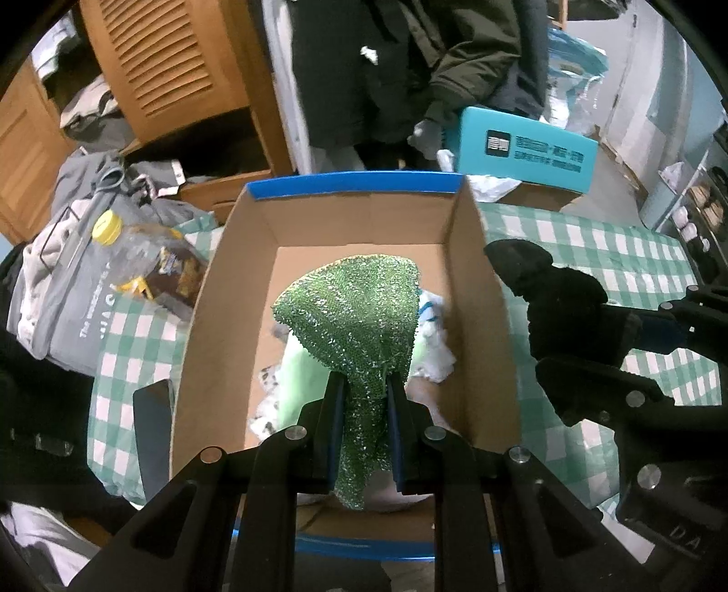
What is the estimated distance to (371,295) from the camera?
0.118 meters

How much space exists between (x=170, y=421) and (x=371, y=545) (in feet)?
0.884

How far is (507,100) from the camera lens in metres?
0.376

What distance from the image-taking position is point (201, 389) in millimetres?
189

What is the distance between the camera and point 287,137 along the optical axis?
0.565 m

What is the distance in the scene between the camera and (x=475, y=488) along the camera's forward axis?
0.053 m

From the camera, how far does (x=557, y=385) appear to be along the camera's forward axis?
0.280 ft

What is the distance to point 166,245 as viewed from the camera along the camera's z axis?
0.206 m

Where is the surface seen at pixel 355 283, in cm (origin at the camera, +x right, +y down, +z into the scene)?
(-0.3, -1.0, 11.5)

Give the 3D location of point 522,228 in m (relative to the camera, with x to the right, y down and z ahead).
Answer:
(0.218, -0.107, 0.325)

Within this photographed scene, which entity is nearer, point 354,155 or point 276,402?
point 276,402

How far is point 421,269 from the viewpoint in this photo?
1.034ft

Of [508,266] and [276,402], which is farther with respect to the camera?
[276,402]

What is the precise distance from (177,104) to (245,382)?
0.678 meters

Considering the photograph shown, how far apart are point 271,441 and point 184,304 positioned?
231 millimetres

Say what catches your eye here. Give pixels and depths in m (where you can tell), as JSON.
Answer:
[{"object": "sparkly green cloth", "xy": [352, 313], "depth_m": 0.112}, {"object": "wooden cabinet", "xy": [168, 68]}, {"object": "open cardboard box", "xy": [489, 291], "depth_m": 0.190}, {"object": "yellow-capped bottle", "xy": [150, 259], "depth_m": 0.193}, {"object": "teal carton", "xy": [523, 152], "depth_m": 0.409}]

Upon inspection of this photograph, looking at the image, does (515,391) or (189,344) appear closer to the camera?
(515,391)

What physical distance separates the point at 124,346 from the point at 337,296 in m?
0.398
